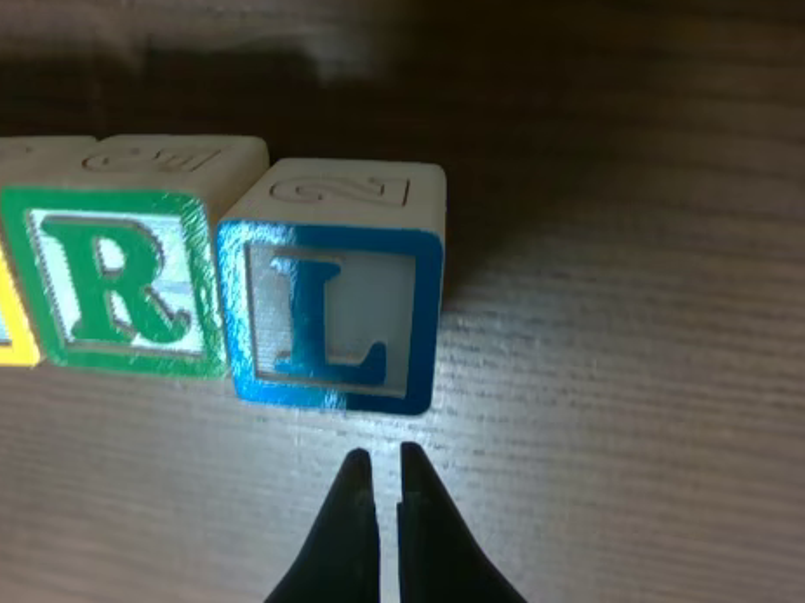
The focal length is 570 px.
Is the cube at pixel x=332, y=228 small enough across to fit a 4 cm opening? Return JSON.
=> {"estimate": true}
From where this photo was taken, how far away is the cube at pixel x=332, y=228 (cm)? Round it. Return JSON.
=> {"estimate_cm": 7}
